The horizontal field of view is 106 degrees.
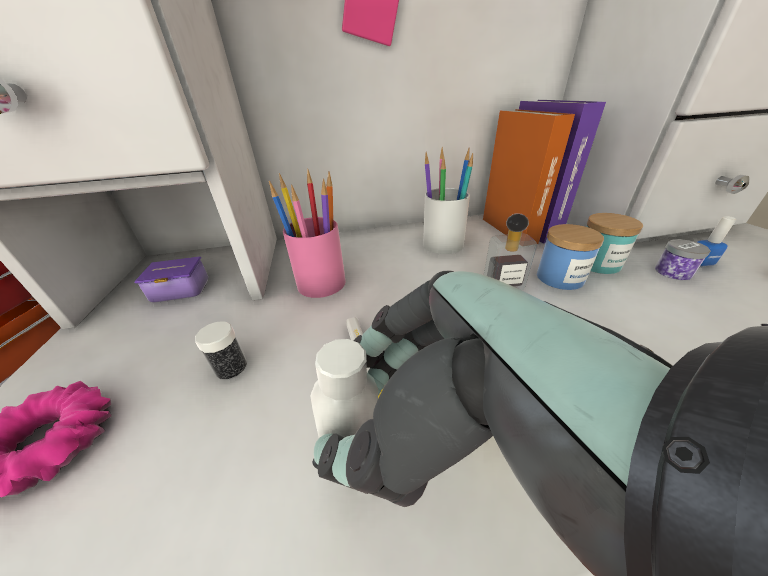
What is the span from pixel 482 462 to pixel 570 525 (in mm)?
206

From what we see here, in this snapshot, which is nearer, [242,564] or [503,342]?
[503,342]

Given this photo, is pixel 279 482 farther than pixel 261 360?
No

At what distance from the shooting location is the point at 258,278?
1.323 ft

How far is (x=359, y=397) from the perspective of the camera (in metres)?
0.140

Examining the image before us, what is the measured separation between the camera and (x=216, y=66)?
1.190 ft

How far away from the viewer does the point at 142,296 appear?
433 millimetres

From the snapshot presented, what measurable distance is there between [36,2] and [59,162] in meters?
0.117

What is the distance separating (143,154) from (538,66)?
0.601m

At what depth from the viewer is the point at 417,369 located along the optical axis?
0.080m

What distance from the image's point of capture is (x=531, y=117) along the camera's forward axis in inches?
17.23

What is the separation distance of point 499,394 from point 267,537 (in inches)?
8.56

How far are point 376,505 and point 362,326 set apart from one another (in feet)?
0.613

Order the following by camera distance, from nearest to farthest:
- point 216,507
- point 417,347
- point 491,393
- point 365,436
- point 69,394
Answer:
1. point 491,393
2. point 365,436
3. point 417,347
4. point 216,507
5. point 69,394

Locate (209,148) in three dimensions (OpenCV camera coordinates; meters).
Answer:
(-0.180, -0.144, 0.302)

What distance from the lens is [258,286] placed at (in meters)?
0.401

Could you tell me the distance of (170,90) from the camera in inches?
10.11

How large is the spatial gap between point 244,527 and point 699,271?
2.043ft

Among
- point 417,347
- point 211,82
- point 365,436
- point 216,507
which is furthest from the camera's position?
point 211,82

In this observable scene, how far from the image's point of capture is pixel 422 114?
0.508 meters

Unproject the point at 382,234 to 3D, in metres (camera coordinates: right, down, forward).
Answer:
(-0.003, -0.105, 0.576)

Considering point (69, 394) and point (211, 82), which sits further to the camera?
point (211, 82)

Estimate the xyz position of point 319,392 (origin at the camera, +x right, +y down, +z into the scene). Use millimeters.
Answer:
(-32, 51, 143)
